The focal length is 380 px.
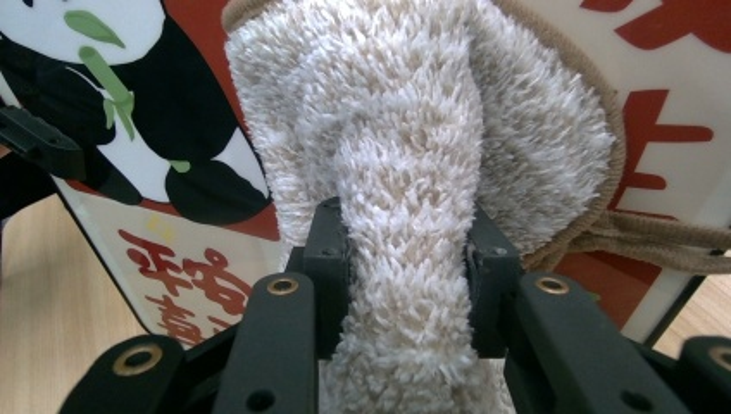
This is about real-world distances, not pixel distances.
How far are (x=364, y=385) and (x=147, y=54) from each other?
0.139 meters

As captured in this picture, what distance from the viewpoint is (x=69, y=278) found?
0.359m

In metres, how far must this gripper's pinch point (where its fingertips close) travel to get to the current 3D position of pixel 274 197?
0.038

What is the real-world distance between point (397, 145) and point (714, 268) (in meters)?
0.086

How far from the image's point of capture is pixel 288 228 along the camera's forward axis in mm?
116

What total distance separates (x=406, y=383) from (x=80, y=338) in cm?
36.2

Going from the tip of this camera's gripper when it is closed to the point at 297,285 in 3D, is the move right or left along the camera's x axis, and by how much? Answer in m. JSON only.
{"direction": "left", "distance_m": 0.021}

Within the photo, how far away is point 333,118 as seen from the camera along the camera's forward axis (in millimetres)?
88

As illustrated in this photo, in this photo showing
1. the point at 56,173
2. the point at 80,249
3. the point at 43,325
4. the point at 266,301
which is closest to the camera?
the point at 266,301

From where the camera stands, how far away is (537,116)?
0.087 metres

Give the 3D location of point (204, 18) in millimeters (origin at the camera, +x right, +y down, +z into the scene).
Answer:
(-53, -62, 123)

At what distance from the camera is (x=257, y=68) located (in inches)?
3.61

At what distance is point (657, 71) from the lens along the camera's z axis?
95 mm

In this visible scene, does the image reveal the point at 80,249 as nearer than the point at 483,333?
No

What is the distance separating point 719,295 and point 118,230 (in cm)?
40.9

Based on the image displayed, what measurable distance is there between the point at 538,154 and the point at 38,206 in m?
0.531

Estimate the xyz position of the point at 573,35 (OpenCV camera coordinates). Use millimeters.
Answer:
(44, -36, 78)

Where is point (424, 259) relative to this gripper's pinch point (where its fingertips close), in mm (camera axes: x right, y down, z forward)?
(4, 5, -33)

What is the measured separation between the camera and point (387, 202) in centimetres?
8.2

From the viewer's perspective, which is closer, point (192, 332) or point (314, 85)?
point (314, 85)

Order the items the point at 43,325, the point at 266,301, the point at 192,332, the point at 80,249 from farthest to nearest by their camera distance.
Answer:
the point at 80,249 > the point at 43,325 > the point at 192,332 > the point at 266,301

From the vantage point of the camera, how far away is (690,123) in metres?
0.099

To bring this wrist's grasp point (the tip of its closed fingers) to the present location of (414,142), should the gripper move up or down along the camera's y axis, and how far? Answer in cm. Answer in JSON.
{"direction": "up", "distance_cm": 2.1}

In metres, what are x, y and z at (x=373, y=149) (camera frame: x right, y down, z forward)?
(0.002, -0.013, 0.084)

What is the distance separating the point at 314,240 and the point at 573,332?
0.051 m

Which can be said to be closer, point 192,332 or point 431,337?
point 431,337

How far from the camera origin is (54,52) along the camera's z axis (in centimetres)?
15.4
